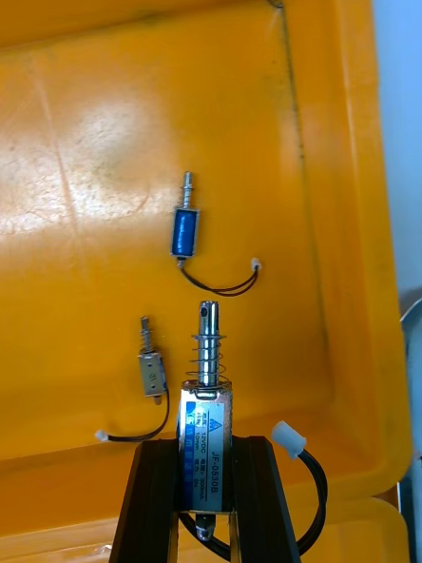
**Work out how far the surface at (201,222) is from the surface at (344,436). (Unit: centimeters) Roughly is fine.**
16 cm.

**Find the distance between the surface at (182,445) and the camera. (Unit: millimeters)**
95 mm.

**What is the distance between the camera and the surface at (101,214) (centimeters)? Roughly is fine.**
24 cm.

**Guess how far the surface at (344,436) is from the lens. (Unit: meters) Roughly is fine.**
0.24 m.

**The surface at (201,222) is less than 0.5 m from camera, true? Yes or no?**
Yes.

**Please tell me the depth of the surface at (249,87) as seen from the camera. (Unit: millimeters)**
227 mm.

